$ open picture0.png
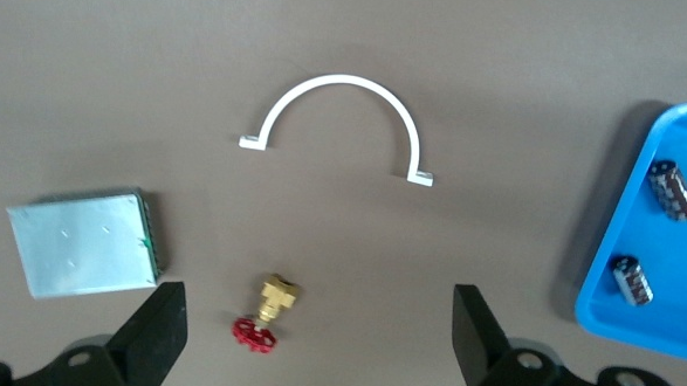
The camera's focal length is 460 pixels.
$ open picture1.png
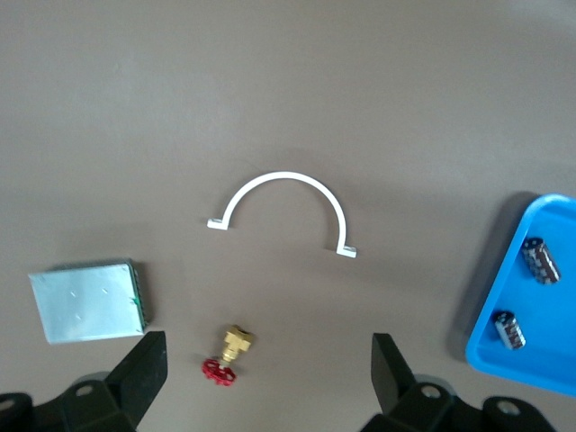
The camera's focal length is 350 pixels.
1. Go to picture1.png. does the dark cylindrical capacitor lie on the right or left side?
right
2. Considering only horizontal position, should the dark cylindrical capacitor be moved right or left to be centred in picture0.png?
left
